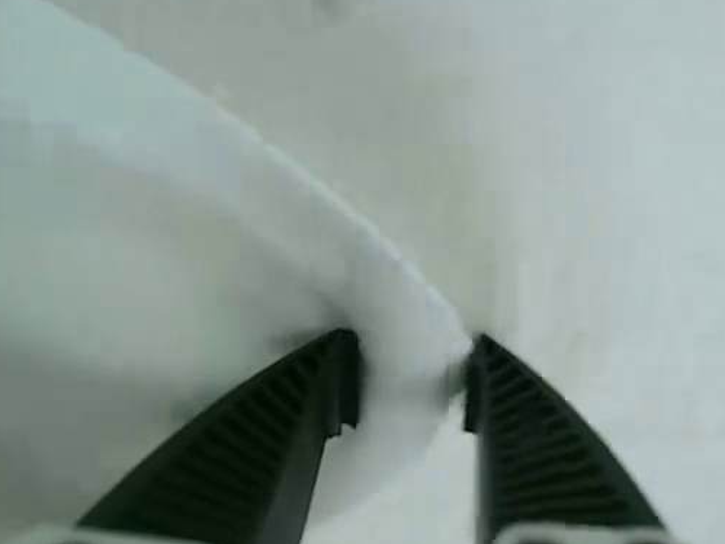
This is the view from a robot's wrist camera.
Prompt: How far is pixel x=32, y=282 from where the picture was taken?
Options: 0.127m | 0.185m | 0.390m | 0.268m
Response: 0.127m

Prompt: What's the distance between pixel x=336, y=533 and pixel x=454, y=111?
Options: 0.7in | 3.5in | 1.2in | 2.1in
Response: 3.5in

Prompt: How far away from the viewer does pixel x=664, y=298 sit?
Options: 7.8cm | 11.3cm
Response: 11.3cm

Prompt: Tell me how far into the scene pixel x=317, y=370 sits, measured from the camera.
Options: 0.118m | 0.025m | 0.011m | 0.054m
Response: 0.118m

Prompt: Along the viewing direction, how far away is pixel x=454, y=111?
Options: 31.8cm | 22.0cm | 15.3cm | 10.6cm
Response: 10.6cm

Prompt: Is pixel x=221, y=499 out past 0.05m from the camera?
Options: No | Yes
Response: Yes

